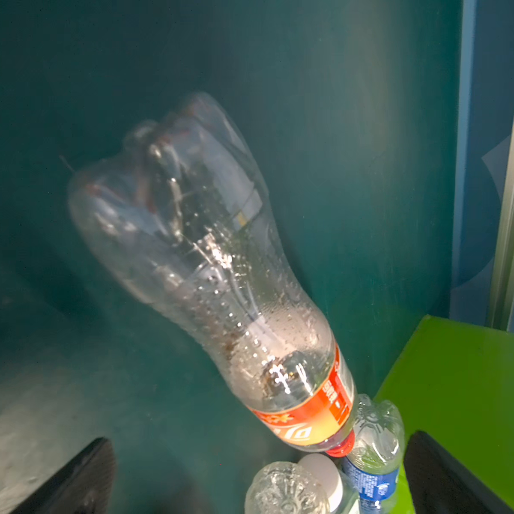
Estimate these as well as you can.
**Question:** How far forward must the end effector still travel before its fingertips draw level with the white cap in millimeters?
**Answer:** 94

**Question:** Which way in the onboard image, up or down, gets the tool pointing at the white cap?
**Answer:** down

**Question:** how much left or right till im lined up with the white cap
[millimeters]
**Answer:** right 52

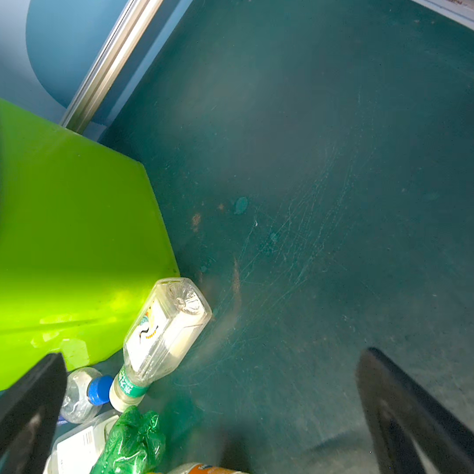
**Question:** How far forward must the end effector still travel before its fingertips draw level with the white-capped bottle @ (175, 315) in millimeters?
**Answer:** 153

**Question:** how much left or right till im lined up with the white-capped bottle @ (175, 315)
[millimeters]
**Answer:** left 22

